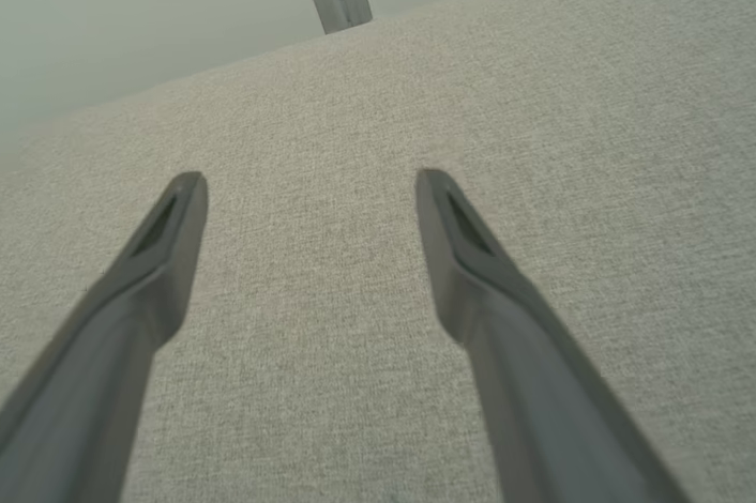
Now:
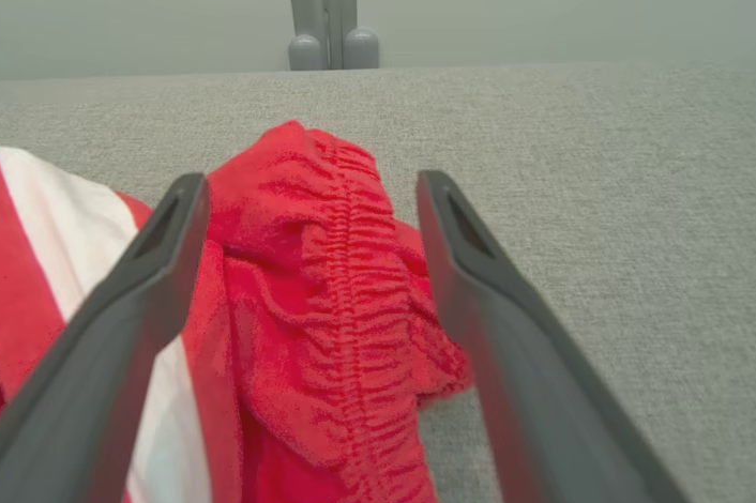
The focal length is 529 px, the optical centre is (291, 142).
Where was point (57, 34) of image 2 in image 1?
[145, 82]
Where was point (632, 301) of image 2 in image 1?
[533, 69]
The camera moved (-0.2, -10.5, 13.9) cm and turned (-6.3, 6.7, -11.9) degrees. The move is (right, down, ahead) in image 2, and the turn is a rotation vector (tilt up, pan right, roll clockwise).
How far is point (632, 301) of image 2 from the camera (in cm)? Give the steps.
Same point in image 1: (533, 69)
Lens distortion: small
Without the rotation = (533, 69) rotated by (6.3, -6.7, 11.9) degrees = (480, 58)
Disparity in y = 58 - 301 = -243 px
Pixels from centre = 58 - 142 = -84 px
Depth = (focal length * move down - pixels from centre * move ahead) / disparity = (529 * (-10.5) - (-84) * 13.9) / (-243) = (-5554.5 - (-1167.6)) / (-243) = -4386.9 / (-243) = 18.1 cm
